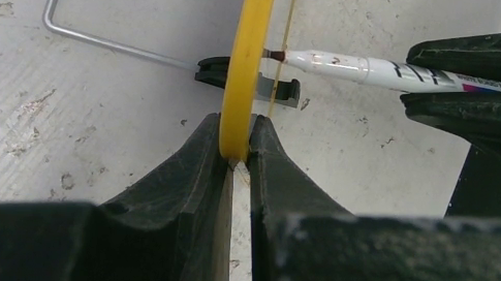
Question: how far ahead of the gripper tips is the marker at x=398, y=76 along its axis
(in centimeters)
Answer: About 1.4 cm.

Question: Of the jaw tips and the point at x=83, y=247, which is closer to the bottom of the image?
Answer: The point at x=83, y=247 is nearer the bottom of the image than the jaw tips.

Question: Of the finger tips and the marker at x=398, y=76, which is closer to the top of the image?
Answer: The marker at x=398, y=76 is nearer the top of the image than the finger tips.

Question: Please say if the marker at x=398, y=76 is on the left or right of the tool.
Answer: From what I can see, right.

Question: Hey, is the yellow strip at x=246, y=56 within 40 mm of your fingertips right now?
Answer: no

